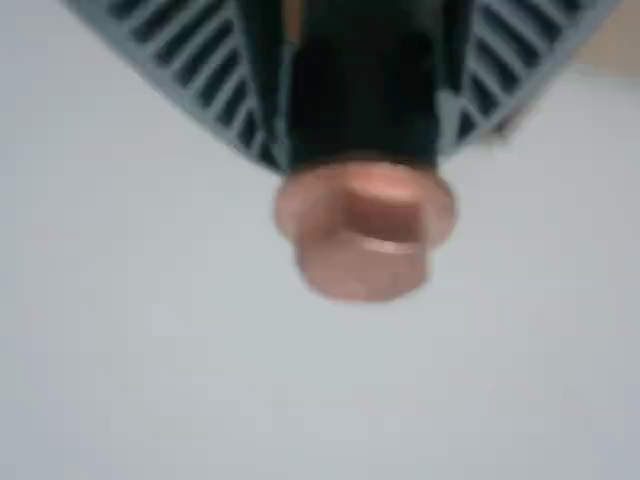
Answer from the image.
how far pixel (369, 235) from the black sleeve at (365, 90)
Give it in cm. Approximately 3.3 cm
What is the direct line distance between pixel (386, 61) and pixel (368, 213)? Give it in cm. Approximately 3.6 cm
Could you estimate how far pixel (365, 189) is from the camera? Give it in cm. Approximately 9.5 cm
i need the depth for pixel (368, 213)
Give it in cm. Approximately 9.3 cm
What is the distance between the camera and the black sleeve at (365, 90)? Give it in cm. Approximately 9.9 cm
Let me know the depth of pixel (327, 169). Give it in cm. Approximately 9.3 cm
